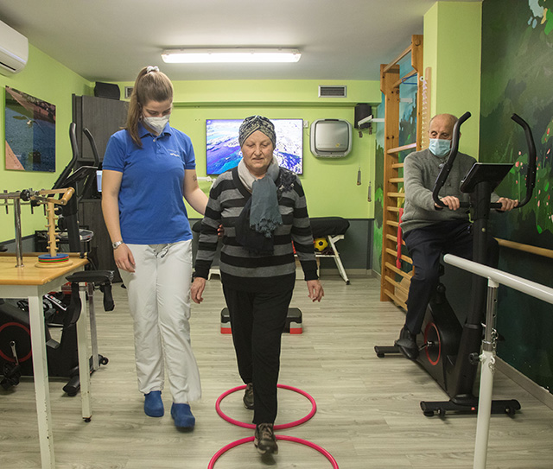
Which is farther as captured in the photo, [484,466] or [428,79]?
[428,79]

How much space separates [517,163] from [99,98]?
455 cm

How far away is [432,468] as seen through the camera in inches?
72.4

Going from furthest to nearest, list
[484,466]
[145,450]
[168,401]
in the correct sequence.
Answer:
[168,401]
[145,450]
[484,466]

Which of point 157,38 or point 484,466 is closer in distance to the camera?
point 484,466

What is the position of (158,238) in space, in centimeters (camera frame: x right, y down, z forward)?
(-52, 2, 201)

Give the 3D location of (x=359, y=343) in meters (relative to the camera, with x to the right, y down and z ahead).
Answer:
(0.62, 0.81, 3.39)

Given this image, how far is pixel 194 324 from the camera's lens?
3855 mm

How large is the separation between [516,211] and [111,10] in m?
3.29

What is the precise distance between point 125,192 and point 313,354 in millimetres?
1786

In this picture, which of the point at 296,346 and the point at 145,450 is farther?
the point at 296,346

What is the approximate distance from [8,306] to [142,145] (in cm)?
140

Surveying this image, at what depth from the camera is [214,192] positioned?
1959 mm

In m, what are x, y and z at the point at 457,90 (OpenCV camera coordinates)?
(1.37, -1.09, 3.45)

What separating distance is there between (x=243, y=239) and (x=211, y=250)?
26 cm

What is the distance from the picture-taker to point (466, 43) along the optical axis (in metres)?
3.45

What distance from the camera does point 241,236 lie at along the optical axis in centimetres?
183

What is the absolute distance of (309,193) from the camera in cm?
614

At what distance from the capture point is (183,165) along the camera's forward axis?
216 centimetres

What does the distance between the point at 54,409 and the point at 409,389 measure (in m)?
1.92

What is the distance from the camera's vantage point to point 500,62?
310cm

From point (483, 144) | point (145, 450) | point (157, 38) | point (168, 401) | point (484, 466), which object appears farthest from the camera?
point (157, 38)

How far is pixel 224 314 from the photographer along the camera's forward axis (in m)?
3.65
